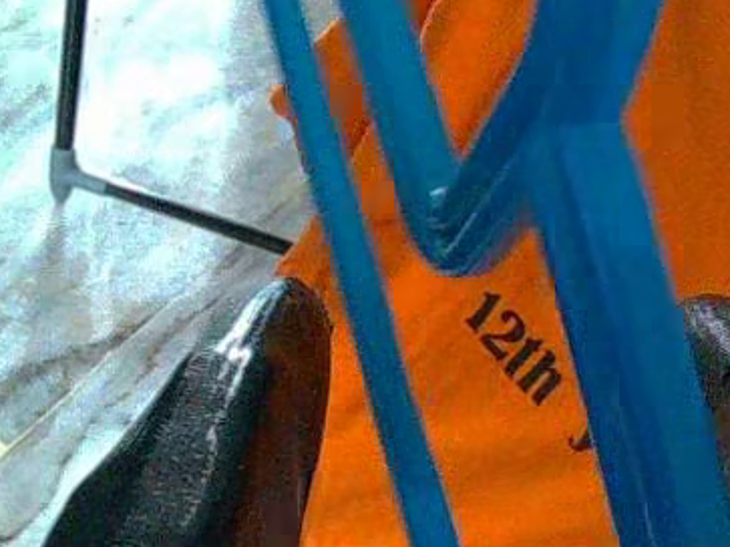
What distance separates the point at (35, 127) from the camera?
88.5cm

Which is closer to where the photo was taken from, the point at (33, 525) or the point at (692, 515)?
The point at (692, 515)

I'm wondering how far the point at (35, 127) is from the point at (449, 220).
86.7cm

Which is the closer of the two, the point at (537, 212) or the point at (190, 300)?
The point at (537, 212)

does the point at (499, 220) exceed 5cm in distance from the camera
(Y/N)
Y

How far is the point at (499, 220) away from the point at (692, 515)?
3.8cm

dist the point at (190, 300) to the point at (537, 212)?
79.5cm

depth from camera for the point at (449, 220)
10.6cm

